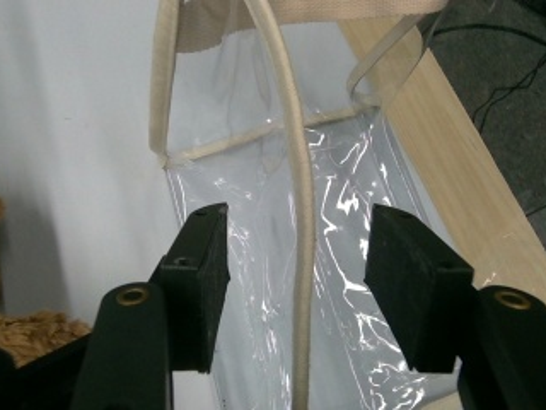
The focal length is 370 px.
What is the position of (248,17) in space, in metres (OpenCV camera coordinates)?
(-0.012, -0.093, 0.183)

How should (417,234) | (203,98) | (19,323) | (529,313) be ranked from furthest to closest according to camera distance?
(203,98) → (19,323) → (417,234) → (529,313)

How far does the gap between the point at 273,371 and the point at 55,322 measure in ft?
0.484

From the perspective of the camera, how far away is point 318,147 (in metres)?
0.320

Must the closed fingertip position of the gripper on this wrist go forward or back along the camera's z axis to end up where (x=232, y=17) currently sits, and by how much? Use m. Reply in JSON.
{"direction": "forward", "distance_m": 0.061}

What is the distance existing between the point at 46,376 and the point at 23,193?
28.4 centimetres

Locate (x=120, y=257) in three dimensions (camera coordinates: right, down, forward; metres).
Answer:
(-0.117, 0.040, 0.282)

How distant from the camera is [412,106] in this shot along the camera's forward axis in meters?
0.351

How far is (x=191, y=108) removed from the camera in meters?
0.323

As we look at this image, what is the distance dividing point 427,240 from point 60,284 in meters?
0.276

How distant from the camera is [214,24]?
0.546 ft

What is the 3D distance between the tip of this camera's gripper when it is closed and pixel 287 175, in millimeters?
201

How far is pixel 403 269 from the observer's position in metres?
0.085

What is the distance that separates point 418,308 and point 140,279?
0.241 metres

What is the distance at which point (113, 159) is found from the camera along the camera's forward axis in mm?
304

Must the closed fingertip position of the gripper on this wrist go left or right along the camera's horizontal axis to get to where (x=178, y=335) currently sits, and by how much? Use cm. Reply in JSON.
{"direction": "left", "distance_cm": 2.5}

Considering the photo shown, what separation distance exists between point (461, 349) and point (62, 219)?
29.5 centimetres

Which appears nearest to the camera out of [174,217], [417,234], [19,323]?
[417,234]

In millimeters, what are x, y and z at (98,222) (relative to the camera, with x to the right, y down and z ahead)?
(-138, 14, 288)

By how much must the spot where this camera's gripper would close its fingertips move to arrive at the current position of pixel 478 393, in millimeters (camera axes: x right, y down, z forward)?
(31, 27, -45)

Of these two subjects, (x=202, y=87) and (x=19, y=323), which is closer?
(x=19, y=323)

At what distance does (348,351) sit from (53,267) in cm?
23.0

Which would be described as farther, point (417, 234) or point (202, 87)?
point (202, 87)

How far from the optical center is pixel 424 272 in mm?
76

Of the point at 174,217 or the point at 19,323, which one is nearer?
the point at 19,323

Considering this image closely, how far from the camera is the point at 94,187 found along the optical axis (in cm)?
29.6

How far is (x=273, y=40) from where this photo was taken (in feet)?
0.304
